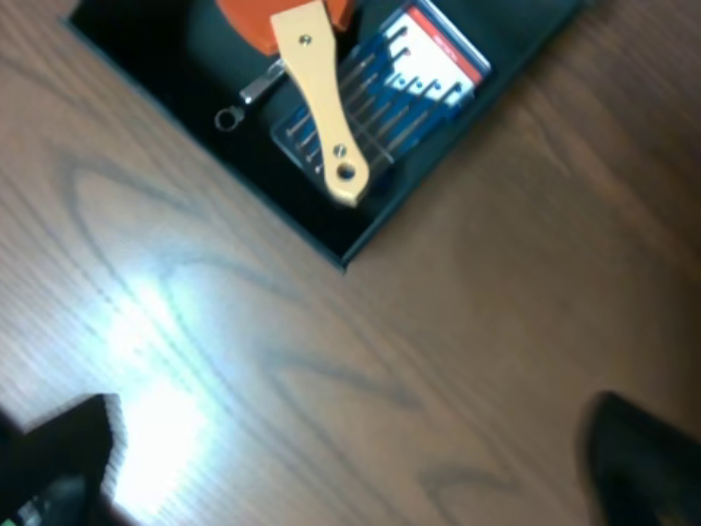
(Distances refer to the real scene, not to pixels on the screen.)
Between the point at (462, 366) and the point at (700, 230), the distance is 7.1 in.
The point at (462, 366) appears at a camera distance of 12.8 in.
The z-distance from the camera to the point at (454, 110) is 12.0 in.
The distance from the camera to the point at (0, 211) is 12.4 in.
